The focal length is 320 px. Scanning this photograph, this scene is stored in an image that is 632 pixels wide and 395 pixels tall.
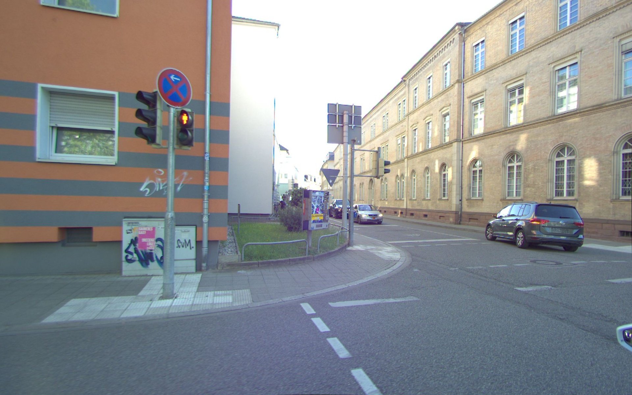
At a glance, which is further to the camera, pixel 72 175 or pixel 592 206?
pixel 592 206

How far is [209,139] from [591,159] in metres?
17.4

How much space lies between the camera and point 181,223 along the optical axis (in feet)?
21.7

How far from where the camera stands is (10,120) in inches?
229

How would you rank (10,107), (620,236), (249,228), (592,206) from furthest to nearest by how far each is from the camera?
1. (592,206)
2. (620,236)
3. (249,228)
4. (10,107)

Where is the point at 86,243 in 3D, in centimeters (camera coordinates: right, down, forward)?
(-461, 84, 643)

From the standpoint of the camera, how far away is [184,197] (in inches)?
263

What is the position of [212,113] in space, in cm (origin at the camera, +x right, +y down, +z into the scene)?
(-223, -174, 679)

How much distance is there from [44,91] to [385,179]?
36.0 metres

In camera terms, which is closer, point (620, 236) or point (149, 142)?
point (149, 142)

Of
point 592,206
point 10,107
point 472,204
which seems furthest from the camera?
point 472,204

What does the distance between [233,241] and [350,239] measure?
4.07 metres

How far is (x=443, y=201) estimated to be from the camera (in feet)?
82.8

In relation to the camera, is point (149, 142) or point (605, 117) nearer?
point (149, 142)

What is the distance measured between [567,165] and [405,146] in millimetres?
16868

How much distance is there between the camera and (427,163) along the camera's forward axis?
28.2m

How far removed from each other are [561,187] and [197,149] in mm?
18165

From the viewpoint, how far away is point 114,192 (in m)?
6.27

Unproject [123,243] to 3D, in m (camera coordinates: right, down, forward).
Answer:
(-3.74, 0.81, 6.21)

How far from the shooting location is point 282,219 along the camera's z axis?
1229 cm

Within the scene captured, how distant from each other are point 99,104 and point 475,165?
72.6ft

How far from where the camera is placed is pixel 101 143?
6.65 meters

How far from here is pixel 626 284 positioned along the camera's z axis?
617 cm
